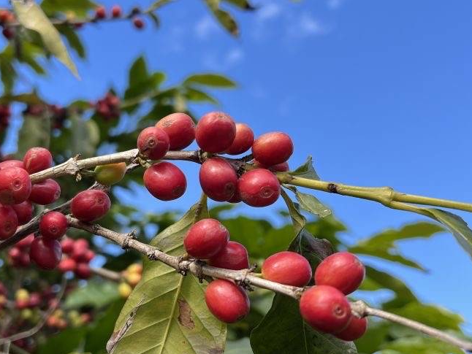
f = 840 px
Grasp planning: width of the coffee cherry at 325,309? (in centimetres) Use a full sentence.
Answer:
The coffee cherry at 325,309 is roughly 1.3 cm across.
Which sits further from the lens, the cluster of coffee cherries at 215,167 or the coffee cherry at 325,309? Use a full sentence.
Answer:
In terms of distance to the camera, between the coffee cherry at 325,309 and the cluster of coffee cherries at 215,167 the larger belongs to the cluster of coffee cherries.
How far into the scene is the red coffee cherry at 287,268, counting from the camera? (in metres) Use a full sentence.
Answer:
In camera coordinates, the red coffee cherry at 287,268 has a depth of 0.260 m.
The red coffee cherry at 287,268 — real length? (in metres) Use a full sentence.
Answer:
The longest measurement of the red coffee cherry at 287,268 is around 0.016 m.
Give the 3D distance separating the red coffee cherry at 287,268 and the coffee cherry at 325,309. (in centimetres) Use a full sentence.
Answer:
The coffee cherry at 325,309 lies at a distance from the red coffee cherry at 287,268 of about 2.4 cm.
